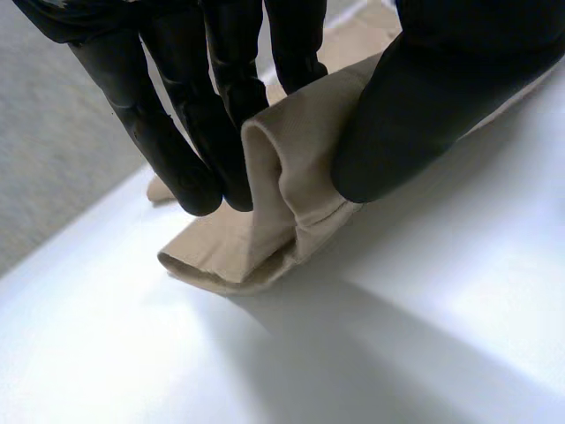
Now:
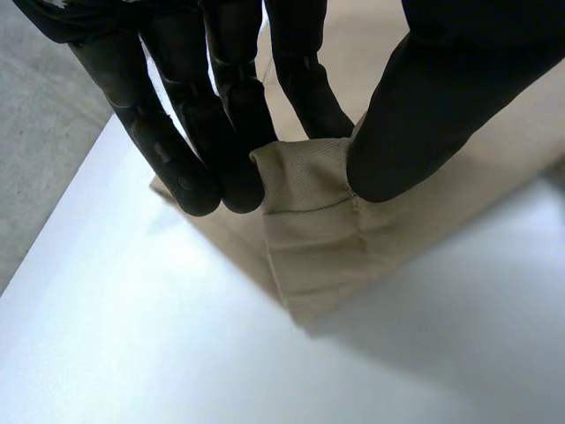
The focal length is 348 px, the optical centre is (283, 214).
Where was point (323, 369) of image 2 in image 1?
[241, 335]
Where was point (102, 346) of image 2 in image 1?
[112, 284]
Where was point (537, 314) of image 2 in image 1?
[380, 338]
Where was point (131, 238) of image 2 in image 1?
[165, 218]
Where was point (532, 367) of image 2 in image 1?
[361, 368]
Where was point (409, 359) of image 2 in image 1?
[294, 343]
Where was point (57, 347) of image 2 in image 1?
[83, 277]
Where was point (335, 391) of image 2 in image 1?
[242, 351]
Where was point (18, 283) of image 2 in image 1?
[75, 227]
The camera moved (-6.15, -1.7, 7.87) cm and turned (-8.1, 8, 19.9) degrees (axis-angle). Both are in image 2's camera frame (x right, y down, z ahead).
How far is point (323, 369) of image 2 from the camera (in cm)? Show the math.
In image 1: (241, 335)
Lens distortion: small
Without the rotation = (241, 335) rotated by (8.1, -8, -19.9) degrees = (229, 300)
Parallax in x = 229 - 323 = -94 px
Pixels from centre = 229 - 283 = -54 px
Depth = (focal length * move right - pixels from centre * move ahead) / parallax = (348 * (-6.15) - (-54) * 7.87) / (-94) = (-2140.2 - (-424.98)) / (-94) = -1715.22 / (-94) = 18.2 cm
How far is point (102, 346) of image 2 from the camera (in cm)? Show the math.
In image 1: (112, 284)
Lens distortion: small
Without the rotation = (112, 284) rotated by (8.1, -8, -19.9) degrees = (83, 303)
Parallax in y = 303 - 346 = -43 px
Pixels from centre = 303 - 214 = 89 px
Depth = (focal length * move down - pixels from centre * move ahead) / parallax = (348 * (-1.7) - 89 * 7.87) / (-43) = (-591.6 - 700.43) / (-43) = -1292.03 / (-43) = 30.0 cm
